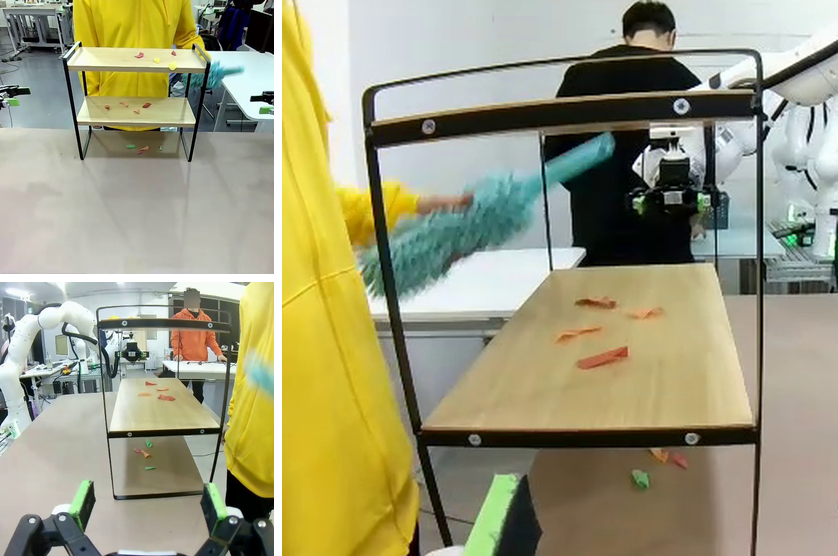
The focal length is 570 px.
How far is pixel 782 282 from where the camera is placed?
191.9 cm

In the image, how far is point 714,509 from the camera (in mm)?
464

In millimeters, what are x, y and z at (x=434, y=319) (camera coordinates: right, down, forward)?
(-268, 84, 1197)

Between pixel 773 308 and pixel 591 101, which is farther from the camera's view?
pixel 773 308

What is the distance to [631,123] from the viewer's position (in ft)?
0.905

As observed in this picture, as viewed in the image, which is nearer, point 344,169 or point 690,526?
point 690,526

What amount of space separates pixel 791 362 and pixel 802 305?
26.9cm

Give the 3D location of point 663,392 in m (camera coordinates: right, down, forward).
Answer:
(0.064, 0.071, 0.349)

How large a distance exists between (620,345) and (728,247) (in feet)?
5.174

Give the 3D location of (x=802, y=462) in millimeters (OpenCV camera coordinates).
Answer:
(235, 181, 506)

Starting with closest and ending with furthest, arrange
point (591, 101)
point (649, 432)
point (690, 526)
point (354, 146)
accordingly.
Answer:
point (591, 101) < point (649, 432) < point (690, 526) < point (354, 146)

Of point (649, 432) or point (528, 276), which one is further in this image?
point (528, 276)

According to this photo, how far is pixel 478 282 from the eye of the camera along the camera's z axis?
54.62 inches

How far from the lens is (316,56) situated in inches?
69.73

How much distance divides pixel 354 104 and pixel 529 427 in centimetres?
178.8

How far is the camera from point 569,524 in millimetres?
471

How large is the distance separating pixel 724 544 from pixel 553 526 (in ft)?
0.492

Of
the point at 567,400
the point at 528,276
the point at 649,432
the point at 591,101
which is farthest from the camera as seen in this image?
the point at 528,276

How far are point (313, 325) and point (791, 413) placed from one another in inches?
20.16

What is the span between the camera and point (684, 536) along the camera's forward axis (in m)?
0.433

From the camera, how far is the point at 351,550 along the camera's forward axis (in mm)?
487

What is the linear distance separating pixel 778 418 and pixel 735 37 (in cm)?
321.6

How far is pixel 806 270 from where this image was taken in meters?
1.874
